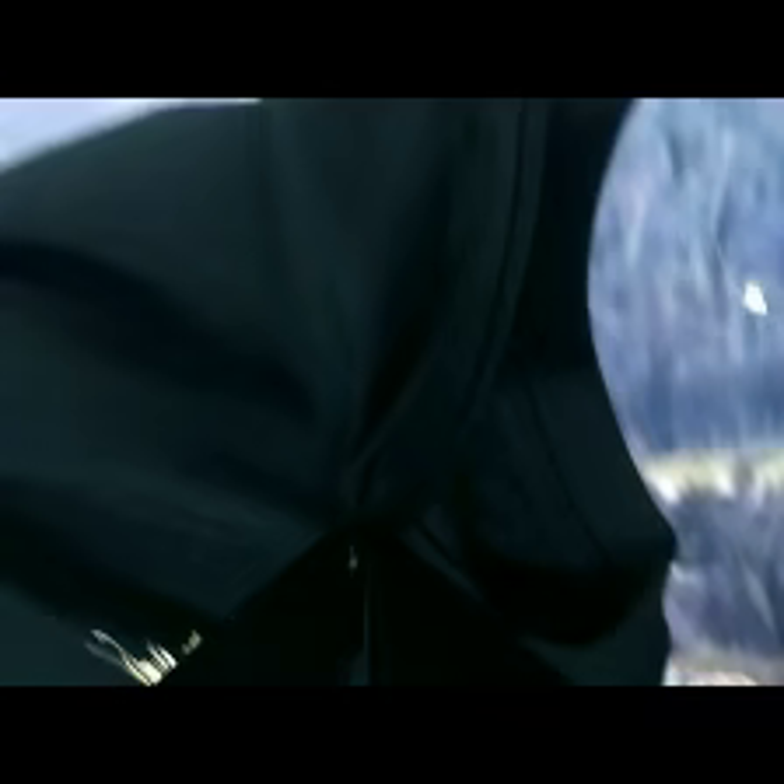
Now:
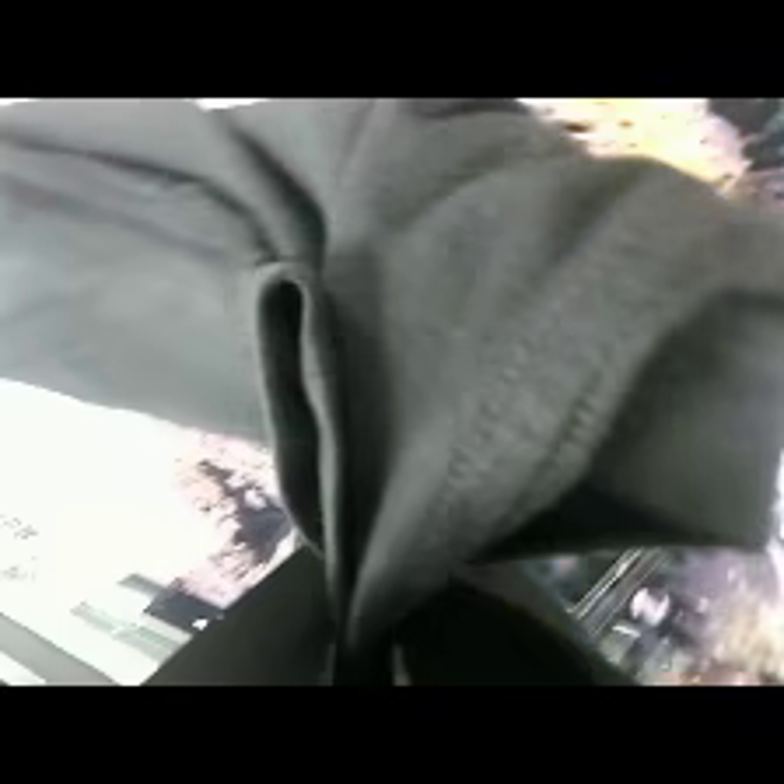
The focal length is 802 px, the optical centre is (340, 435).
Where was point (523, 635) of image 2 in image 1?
on the gripper
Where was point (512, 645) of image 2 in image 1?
on the gripper
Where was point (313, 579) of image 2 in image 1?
on the gripper
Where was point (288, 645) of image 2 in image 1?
on the gripper
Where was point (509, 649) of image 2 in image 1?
on the gripper
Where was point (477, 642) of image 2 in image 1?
on the gripper
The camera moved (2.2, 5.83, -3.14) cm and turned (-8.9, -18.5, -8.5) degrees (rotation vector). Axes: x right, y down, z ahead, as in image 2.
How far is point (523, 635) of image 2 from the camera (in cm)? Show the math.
Same point in image 1: it moves with the camera, so can't triangulate
Depth by eye: about 11.5 cm
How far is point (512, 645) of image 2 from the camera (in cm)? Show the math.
Same point in image 1: it moves with the camera, so can't triangulate
Depth by eye: about 11.0 cm
